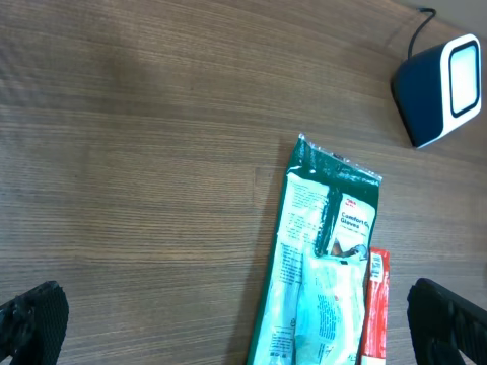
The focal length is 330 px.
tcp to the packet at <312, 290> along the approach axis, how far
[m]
0.171 meters.
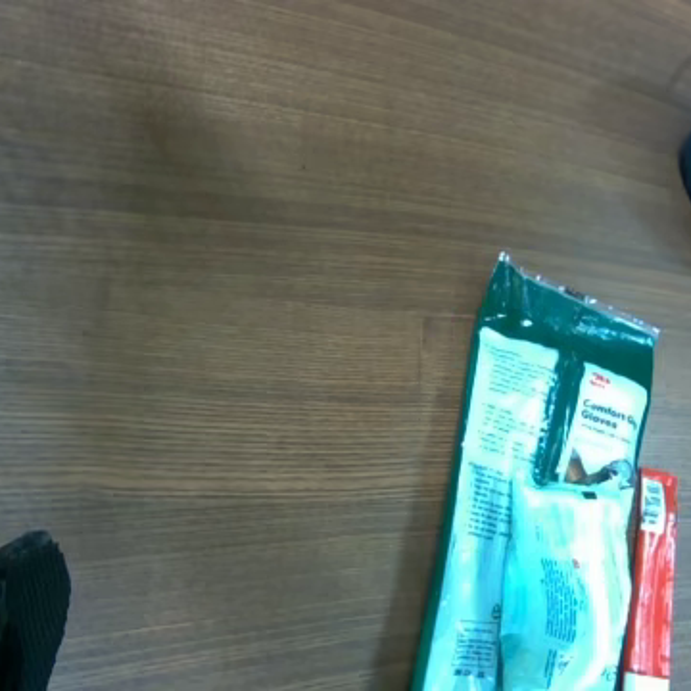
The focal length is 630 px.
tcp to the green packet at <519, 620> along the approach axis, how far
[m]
0.152 meters.
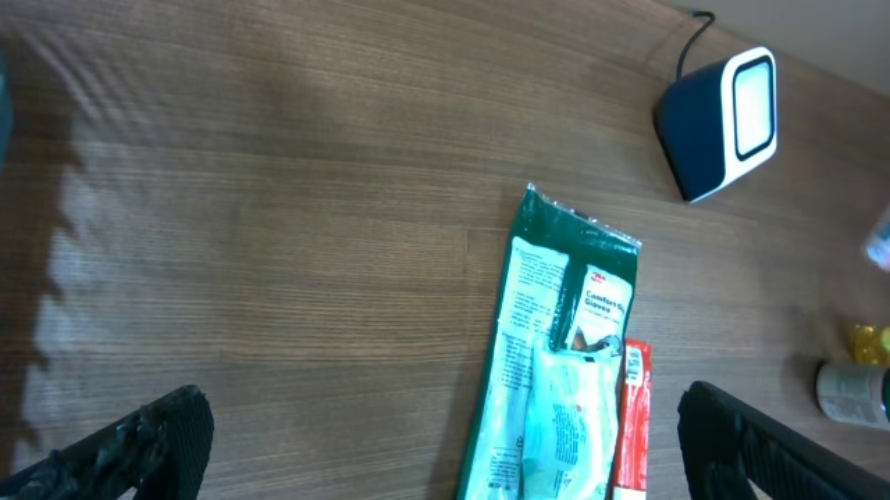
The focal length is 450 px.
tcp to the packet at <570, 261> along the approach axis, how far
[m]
0.259 meters.
